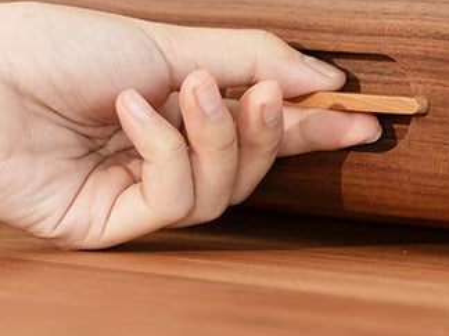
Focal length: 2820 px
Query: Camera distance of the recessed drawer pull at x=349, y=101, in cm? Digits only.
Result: 97.1
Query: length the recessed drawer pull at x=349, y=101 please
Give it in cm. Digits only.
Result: 7.0
